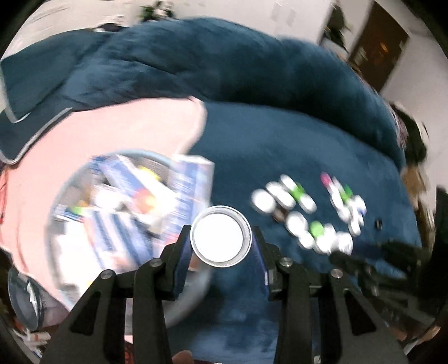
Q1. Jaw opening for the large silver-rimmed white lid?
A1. 4.3 cm

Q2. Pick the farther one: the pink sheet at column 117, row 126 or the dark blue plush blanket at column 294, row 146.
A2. the dark blue plush blanket

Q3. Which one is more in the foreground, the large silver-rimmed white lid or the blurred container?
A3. the large silver-rimmed white lid

